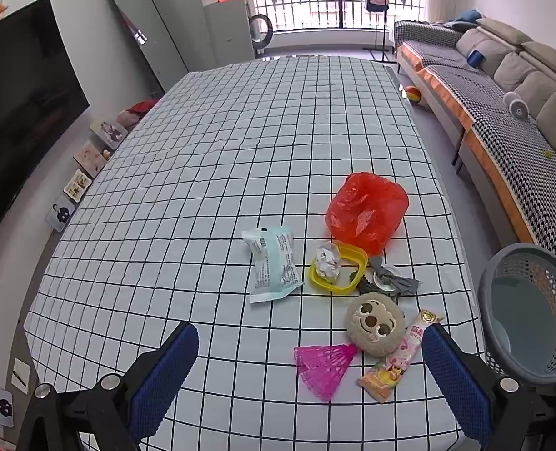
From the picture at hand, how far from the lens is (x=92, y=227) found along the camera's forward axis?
1.732ft

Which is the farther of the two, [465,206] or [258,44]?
[258,44]

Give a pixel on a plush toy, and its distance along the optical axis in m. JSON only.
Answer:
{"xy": [374, 324], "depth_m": 0.280}

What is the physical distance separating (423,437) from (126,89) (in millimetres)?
2285

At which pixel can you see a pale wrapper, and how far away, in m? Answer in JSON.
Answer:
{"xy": [272, 263], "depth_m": 0.357}

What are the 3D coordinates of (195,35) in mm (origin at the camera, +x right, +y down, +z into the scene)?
(-726, -1578, 1847)

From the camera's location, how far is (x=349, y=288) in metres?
0.339

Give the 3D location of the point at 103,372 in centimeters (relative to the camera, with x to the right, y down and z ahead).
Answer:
(-27.8, 21.5, 32.2)

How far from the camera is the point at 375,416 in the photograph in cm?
24.7

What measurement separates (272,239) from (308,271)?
6.6 cm

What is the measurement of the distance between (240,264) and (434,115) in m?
2.238

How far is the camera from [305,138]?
583 millimetres

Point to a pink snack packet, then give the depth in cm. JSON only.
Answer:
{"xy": [399, 354], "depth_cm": 27.1}

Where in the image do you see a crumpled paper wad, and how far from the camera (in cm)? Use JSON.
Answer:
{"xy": [328, 256], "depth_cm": 35.2}

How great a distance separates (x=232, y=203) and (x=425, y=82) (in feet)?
6.461

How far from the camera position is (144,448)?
249mm

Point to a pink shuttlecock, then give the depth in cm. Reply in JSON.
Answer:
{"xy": [324, 365], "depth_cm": 26.6}

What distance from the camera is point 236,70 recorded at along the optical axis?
96.1 cm

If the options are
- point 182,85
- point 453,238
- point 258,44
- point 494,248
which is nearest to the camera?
point 453,238

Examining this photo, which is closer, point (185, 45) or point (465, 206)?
point (465, 206)

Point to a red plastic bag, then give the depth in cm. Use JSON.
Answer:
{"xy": [368, 210], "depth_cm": 35.8}

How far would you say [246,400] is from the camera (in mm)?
284

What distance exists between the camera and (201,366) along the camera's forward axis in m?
0.318
